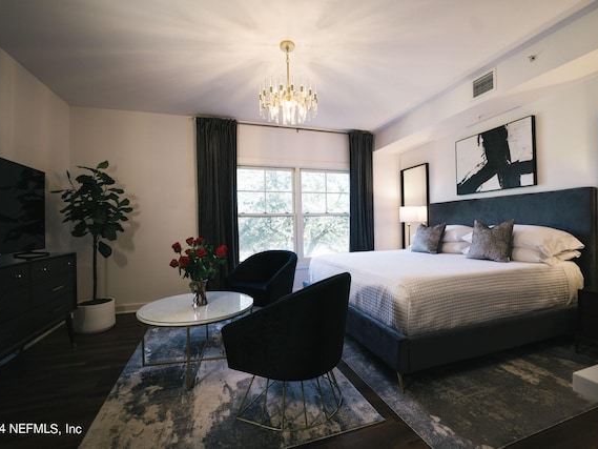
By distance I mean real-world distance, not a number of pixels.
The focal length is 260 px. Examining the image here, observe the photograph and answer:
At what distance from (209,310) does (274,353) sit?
0.85m

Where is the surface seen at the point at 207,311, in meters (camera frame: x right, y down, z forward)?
(-0.71, 0.68, 2.06)

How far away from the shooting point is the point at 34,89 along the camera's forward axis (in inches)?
109

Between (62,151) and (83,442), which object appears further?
(62,151)

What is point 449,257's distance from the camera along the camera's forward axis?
2.92 metres

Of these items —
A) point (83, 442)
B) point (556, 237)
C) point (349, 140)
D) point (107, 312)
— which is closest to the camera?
point (83, 442)

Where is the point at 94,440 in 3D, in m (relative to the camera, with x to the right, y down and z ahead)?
(-1.10, 1.16, 1.44)

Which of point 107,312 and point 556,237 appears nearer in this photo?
point 556,237

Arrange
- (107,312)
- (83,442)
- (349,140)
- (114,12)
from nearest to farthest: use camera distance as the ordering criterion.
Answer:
1. (83,442)
2. (114,12)
3. (107,312)
4. (349,140)

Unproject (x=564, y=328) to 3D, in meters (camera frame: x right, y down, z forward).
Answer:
(2.27, 0.89, 2.21)

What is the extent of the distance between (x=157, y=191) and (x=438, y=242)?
3.84 m

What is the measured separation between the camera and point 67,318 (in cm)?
249

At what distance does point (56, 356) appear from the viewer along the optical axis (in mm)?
2374

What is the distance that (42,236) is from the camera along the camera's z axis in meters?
2.57

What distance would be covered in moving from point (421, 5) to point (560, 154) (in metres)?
2.10

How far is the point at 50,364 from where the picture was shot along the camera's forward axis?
2250 mm

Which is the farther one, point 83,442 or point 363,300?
point 363,300

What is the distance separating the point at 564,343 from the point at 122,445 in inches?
134

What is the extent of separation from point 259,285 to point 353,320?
3.99ft

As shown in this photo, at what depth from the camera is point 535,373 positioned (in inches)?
74.5

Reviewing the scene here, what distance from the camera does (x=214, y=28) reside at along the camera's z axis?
2125mm

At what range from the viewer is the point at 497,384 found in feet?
5.89

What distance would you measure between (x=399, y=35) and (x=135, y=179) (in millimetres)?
3551
